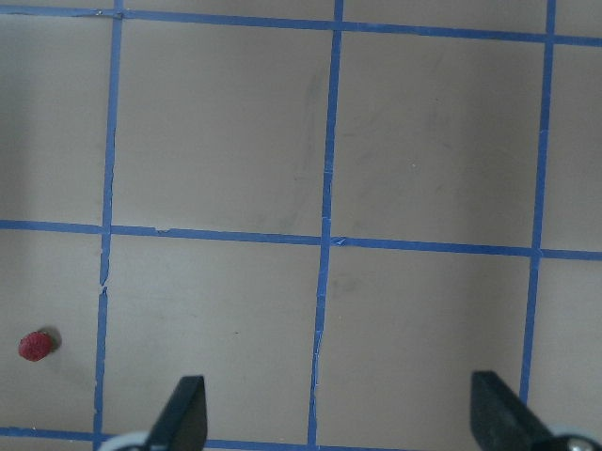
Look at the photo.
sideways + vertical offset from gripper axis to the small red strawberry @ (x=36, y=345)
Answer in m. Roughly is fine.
0.30 to the left, then 0.10 down
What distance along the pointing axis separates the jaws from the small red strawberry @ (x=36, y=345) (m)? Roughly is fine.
0.30
